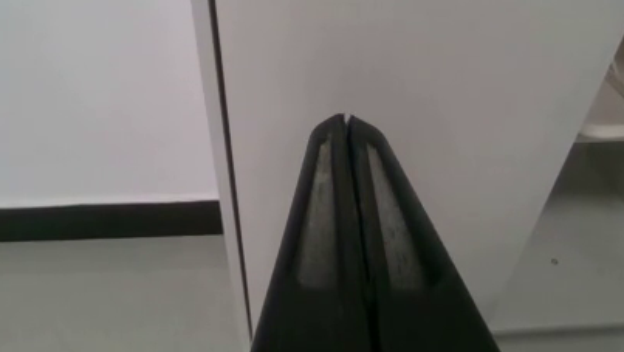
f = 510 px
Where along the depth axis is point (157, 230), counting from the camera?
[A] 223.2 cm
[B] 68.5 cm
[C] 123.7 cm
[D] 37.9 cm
[B] 68.5 cm
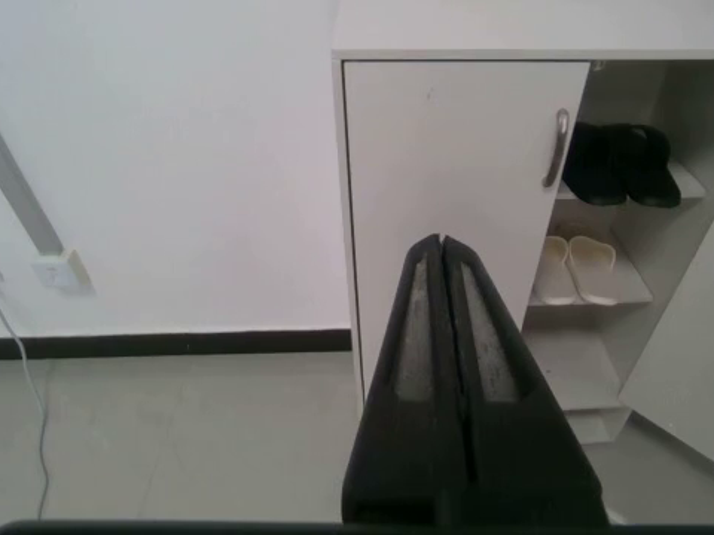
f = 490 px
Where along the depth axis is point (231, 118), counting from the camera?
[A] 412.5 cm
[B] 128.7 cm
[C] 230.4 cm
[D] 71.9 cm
[D] 71.9 cm
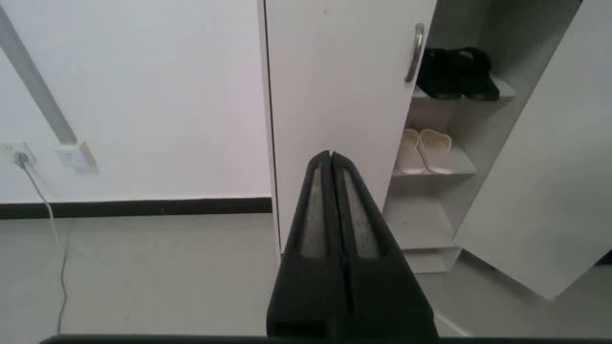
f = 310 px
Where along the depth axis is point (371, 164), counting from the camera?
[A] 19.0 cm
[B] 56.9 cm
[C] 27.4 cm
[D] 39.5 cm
[B] 56.9 cm
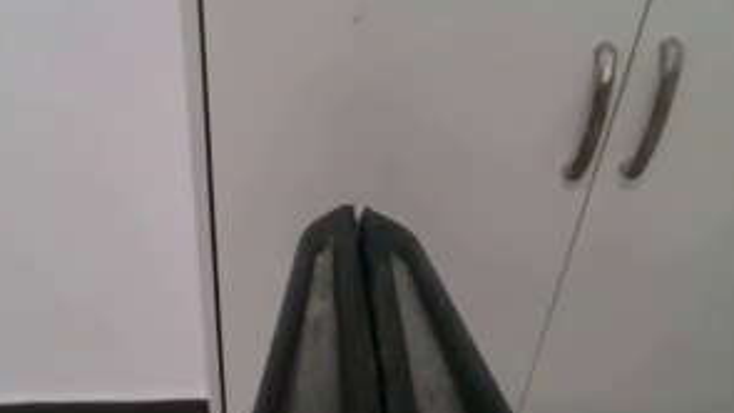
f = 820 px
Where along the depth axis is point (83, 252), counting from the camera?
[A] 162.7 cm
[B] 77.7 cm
[B] 77.7 cm
